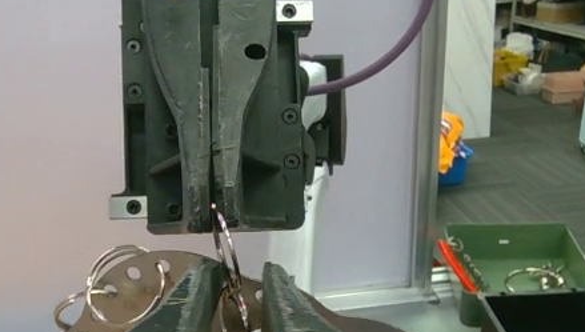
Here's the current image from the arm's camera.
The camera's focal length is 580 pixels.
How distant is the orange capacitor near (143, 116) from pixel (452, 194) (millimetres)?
I don't see the orange capacitor anywhere in the frame.

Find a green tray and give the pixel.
(531, 248)

